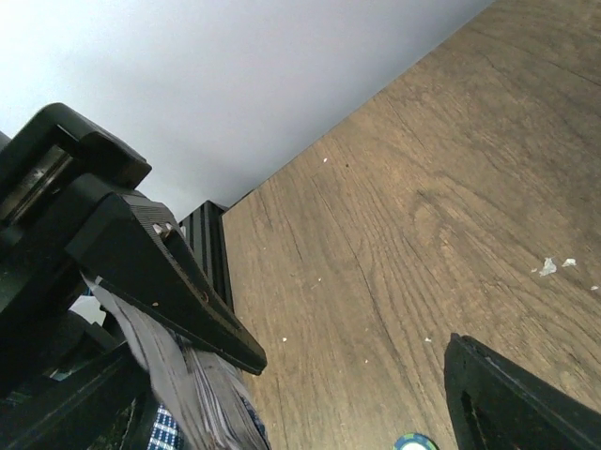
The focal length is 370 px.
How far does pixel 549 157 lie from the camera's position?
33.6 centimetres

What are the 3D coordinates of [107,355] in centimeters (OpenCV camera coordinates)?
(-4.1, 2.8, 7.8)

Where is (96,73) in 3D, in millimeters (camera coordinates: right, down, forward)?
(-283, -212, 506)

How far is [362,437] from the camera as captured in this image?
0.31 m

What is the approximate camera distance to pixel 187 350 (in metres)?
0.11

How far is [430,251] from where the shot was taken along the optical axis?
0.36 metres

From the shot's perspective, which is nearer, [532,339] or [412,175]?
[532,339]

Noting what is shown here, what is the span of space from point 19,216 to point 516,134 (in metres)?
0.41

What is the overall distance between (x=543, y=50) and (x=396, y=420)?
0.41m

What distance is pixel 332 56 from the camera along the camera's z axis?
563mm

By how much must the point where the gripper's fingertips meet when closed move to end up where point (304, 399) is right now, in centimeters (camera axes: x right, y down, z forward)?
(0.4, 14.1, 27.1)

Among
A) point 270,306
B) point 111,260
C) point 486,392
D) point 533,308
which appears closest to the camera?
point 486,392

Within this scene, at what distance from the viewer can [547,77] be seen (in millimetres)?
378

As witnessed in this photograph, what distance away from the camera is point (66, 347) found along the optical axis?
12.6 cm

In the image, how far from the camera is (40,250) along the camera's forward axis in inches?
3.81

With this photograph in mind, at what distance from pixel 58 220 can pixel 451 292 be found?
31.5 cm

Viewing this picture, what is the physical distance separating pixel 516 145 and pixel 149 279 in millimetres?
377

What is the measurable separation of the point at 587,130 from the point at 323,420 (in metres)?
0.36

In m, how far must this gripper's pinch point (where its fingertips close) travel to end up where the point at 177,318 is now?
0.04

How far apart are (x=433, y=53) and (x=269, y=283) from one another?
1.281ft

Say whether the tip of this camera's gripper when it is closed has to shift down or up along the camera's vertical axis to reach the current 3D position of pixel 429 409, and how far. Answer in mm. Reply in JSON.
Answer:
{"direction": "down", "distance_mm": 115}

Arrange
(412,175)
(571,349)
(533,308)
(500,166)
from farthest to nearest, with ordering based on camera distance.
(412,175)
(500,166)
(533,308)
(571,349)

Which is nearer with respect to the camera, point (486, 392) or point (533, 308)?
point (486, 392)

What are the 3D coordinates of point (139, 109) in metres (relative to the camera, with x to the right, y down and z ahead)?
(-0.242, -0.176, 0.554)

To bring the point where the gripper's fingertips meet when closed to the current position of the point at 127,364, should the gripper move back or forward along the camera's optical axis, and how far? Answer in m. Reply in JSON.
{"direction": "back", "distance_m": 0.020}

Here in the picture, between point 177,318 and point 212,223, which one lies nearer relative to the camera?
point 177,318

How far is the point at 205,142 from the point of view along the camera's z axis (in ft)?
2.02
